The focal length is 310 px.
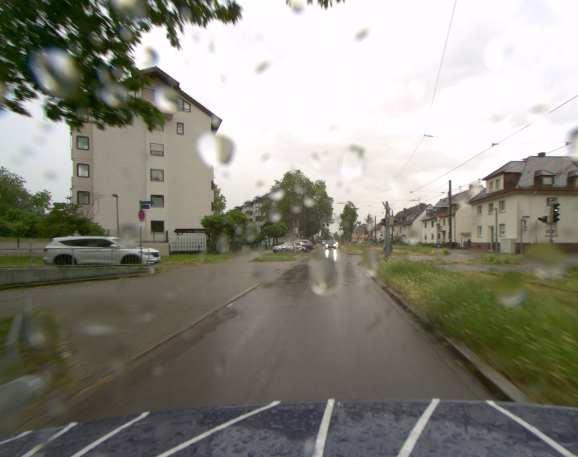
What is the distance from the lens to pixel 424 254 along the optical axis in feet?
108

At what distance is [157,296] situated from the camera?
393 inches

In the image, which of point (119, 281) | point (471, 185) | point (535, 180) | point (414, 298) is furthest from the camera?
point (471, 185)

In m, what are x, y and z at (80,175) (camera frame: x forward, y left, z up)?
(34.39, 20.32, 5.16)

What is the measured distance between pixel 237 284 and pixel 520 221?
3224 cm

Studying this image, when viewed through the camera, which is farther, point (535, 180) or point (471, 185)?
point (471, 185)

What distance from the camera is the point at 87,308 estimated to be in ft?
27.8

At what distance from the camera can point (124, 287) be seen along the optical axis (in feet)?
39.4

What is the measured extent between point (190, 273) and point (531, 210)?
33.9 m

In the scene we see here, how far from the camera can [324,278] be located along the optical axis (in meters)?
13.6

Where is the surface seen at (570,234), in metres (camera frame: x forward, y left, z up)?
(29.67, -30.66, -0.59)

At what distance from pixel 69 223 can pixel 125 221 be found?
773 cm

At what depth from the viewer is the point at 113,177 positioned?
113ft

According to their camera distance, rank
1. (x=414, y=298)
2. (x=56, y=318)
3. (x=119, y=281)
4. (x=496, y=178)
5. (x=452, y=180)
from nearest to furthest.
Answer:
1. (x=414, y=298)
2. (x=56, y=318)
3. (x=119, y=281)
4. (x=496, y=178)
5. (x=452, y=180)

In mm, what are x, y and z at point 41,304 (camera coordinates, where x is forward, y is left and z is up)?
(9232, 6512, -2065)

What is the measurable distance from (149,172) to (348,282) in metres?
30.5

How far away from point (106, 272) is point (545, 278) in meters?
19.4

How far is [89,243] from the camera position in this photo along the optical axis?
16509 millimetres

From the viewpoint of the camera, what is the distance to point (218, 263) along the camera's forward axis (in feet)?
73.6

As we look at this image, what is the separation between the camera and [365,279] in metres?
12.9

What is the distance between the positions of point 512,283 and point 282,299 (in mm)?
8905

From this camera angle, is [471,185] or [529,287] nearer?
[529,287]

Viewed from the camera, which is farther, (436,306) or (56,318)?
(56,318)
